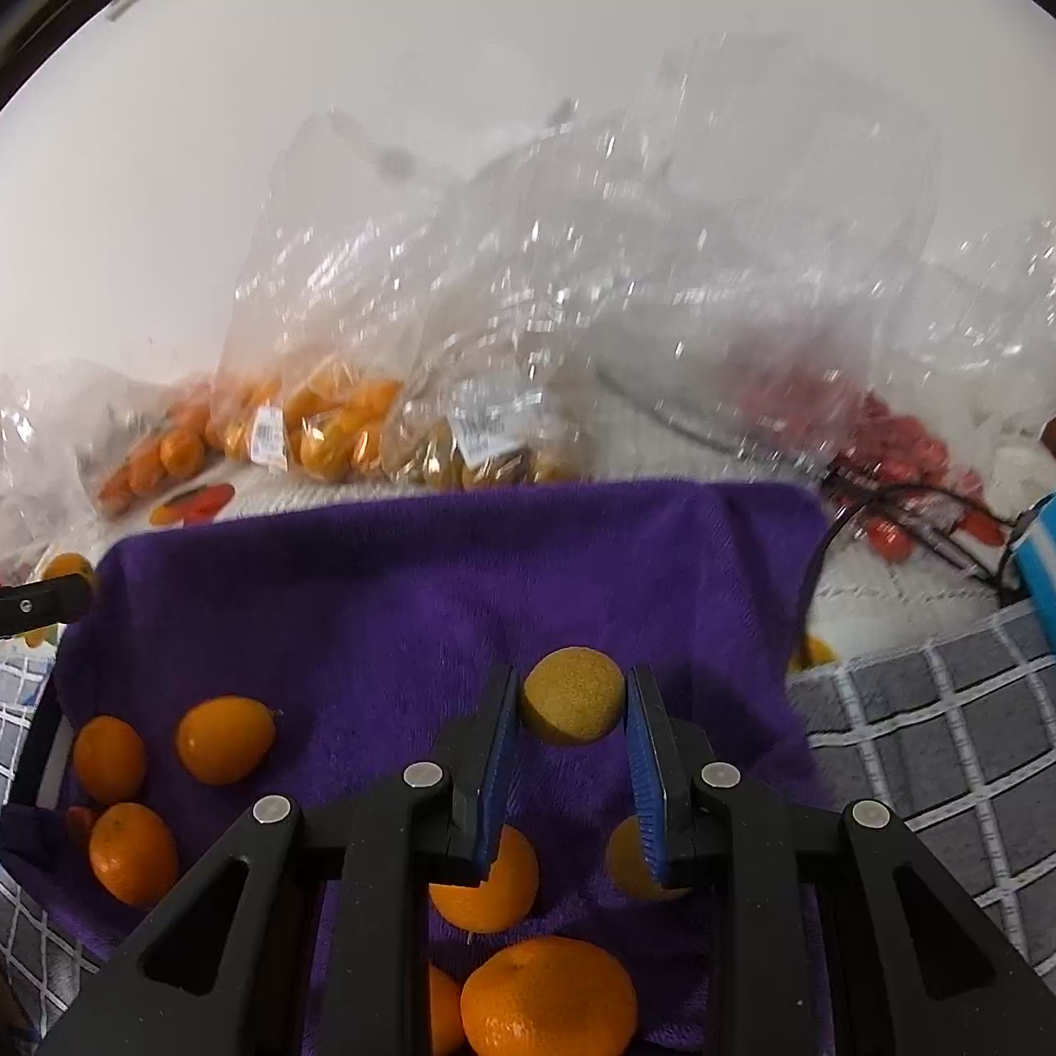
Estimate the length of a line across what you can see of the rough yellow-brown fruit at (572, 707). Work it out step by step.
Physical size ≈ 2.3 cm
Edges: (572, 647), (572, 746)
Apparent size = 746 - 647 = 99 px
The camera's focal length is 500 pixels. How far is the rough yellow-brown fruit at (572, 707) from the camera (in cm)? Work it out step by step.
Depth = focal length · physical size / apparent size = 500 · 2.3 / 99 = 11.6 cm
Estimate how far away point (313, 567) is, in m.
0.209
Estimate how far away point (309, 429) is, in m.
0.256
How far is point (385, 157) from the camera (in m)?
0.175
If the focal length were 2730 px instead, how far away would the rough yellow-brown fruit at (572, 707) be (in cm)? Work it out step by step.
Depth = focal length · physical size / apparent size = 2730 · 2.3 / 99 = 63.4 cm
